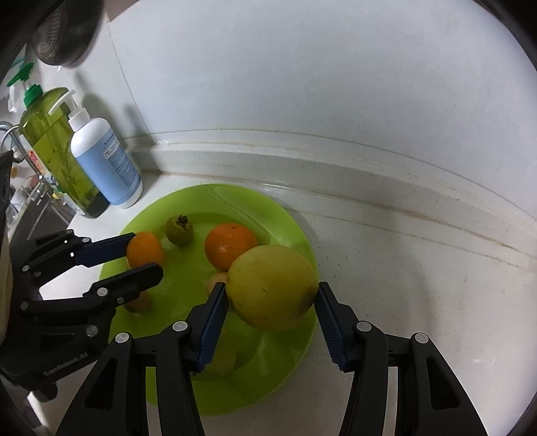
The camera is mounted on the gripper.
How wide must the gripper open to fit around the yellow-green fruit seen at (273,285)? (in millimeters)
I'd put it at 46 millimeters.

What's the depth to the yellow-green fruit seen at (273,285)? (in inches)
Depth: 3.7 inches.

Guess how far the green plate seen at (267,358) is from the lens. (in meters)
That's 0.125 meters.

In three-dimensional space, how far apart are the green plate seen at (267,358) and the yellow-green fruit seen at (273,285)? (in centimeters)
Close to 7.1 centimeters.

